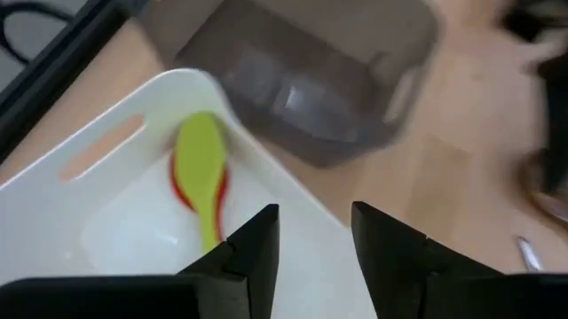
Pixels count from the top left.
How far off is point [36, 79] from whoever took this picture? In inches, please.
8.3 inches
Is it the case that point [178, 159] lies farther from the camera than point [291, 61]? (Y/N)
N
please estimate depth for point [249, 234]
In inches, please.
3.1 inches
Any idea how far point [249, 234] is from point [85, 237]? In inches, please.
7.2 inches
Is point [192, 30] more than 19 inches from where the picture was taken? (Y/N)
N
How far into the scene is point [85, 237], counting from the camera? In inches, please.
7.9 inches
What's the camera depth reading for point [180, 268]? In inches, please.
8.1 inches
